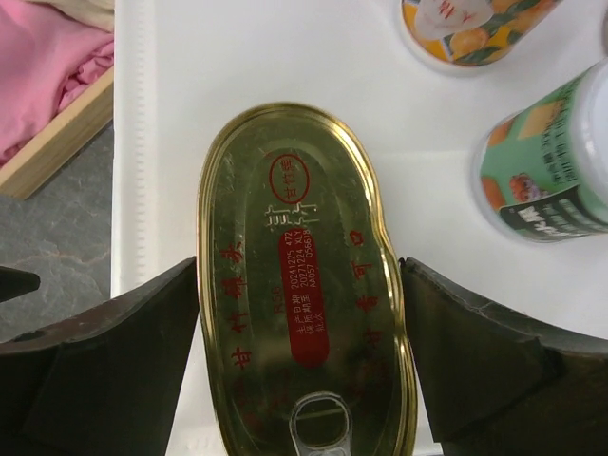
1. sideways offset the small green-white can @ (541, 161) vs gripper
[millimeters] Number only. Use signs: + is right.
+92
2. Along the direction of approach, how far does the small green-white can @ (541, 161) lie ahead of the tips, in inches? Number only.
1
